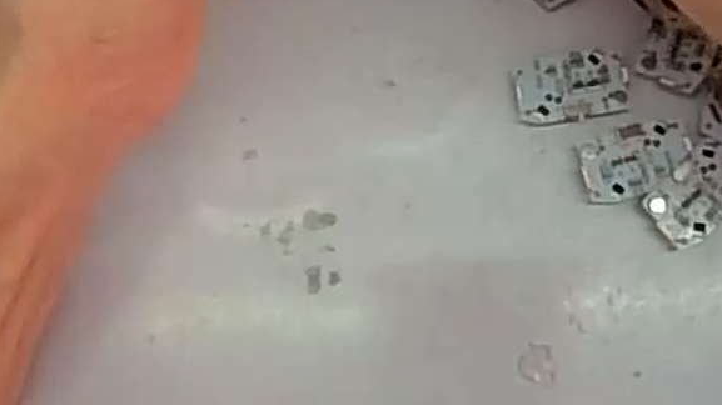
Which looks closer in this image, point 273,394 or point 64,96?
point 64,96

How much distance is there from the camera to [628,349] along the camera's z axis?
0.805ft

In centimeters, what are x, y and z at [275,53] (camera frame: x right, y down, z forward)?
(-2.3, -4.0, 26.0)

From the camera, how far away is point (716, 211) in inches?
9.59

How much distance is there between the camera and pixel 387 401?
9.72 inches

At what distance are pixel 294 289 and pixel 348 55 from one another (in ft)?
0.21

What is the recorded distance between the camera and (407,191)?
0.25m

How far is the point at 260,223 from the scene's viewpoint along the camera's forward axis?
0.25m

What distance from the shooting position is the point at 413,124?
0.26 m

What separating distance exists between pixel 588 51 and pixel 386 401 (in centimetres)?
10.5

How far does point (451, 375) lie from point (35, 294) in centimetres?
10.2

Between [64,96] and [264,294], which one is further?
[264,294]

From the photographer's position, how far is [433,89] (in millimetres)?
255

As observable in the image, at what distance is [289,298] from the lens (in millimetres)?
251

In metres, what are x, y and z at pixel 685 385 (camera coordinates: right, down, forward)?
(0.082, 0.046, 0.244)

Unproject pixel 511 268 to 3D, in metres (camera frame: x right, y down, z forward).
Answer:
(0.039, 0.017, 0.249)

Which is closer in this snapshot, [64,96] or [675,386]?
[64,96]

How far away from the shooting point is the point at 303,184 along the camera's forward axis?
255 mm

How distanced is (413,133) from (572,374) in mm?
74

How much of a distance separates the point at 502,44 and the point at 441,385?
3.56 inches

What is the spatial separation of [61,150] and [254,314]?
7.5cm
